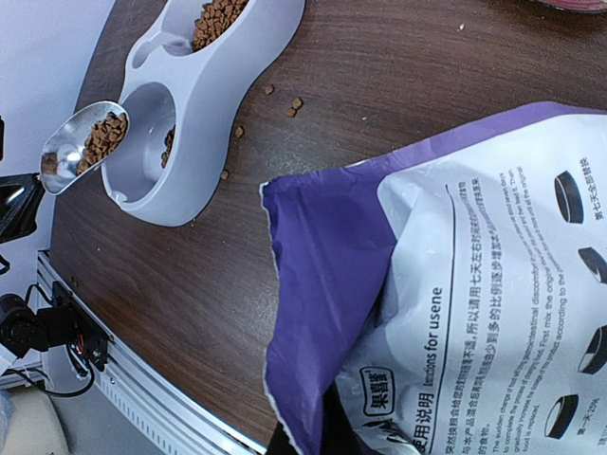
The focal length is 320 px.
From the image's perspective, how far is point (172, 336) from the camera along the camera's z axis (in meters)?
0.318

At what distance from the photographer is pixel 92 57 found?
0.437 m

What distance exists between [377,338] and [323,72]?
0.229 meters

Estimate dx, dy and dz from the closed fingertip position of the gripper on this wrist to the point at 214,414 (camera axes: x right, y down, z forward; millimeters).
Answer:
(-101, 148, 201)

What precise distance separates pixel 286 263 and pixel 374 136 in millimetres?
166

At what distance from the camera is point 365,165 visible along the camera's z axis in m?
0.131

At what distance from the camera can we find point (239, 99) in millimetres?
279

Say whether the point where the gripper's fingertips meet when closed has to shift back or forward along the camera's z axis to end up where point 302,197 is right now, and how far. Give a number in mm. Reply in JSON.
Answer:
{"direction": "forward", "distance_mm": 28}

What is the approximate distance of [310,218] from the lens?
110 mm

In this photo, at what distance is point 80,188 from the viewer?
1.372ft

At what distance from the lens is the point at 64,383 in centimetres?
46.6

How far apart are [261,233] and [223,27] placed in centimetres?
20.1

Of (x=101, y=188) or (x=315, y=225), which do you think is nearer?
(x=315, y=225)

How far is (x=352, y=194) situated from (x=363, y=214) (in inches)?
0.51

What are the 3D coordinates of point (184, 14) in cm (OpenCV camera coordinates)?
(-13.7, -23.3, 28.5)

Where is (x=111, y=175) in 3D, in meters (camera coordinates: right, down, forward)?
(-0.211, -0.053, 0.299)

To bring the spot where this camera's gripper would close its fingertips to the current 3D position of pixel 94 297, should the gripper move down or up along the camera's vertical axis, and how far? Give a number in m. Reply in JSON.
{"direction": "down", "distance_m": 0.051}

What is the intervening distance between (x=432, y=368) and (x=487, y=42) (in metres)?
0.237

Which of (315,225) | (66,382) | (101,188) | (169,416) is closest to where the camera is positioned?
(315,225)

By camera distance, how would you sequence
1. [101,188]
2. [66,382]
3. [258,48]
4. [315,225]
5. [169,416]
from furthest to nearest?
[66,382] → [101,188] → [169,416] → [258,48] → [315,225]

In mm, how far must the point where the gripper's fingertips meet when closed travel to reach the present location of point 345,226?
57

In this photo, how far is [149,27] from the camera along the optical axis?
0.361 meters

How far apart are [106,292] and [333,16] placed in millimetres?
430

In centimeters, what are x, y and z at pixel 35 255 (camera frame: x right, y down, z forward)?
(-56.3, 6.2, 49.6)

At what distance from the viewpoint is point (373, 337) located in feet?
0.284

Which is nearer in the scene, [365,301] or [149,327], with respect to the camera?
[365,301]

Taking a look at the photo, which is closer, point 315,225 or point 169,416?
point 315,225
